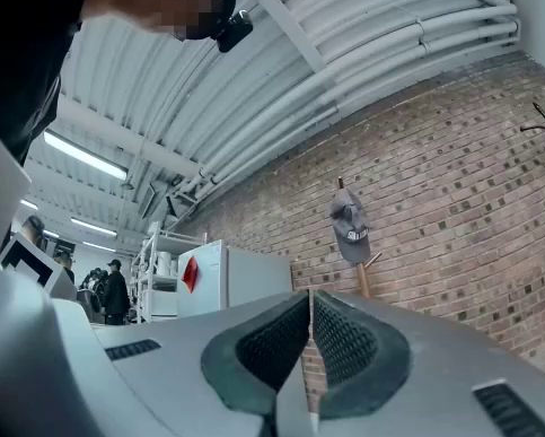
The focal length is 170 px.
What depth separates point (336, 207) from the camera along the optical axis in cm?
59.4

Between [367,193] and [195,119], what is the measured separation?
72.69 inches

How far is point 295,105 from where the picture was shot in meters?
1.358

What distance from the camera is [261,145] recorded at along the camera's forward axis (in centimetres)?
150.2

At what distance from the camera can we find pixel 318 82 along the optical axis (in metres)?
0.954

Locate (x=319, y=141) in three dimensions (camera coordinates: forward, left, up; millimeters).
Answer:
(1356, -398, 674)

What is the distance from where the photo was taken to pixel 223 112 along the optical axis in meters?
1.588

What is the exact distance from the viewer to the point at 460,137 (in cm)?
55.6

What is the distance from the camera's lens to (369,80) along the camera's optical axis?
0.944 m

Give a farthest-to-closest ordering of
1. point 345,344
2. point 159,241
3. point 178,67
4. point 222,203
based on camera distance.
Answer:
point 222,203, point 159,241, point 178,67, point 345,344

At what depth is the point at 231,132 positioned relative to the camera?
6.006 feet

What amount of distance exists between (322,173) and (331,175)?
0.293ft

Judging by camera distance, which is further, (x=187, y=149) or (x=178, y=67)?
(x=187, y=149)

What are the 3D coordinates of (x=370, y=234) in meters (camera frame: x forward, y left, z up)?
(0.878, -0.561, -0.101)

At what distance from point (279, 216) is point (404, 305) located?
1.094 metres

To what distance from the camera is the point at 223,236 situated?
6.562 feet

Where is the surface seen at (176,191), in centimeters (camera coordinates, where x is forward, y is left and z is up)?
(238.6, 140.3, 36.9)

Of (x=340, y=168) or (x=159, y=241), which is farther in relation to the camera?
(x=159, y=241)

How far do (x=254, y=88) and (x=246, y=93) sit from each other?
0.293 ft

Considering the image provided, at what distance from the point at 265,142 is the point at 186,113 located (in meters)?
0.963

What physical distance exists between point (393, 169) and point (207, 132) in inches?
75.66

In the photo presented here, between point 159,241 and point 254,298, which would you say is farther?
point 159,241

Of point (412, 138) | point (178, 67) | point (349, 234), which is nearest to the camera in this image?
point (349, 234)
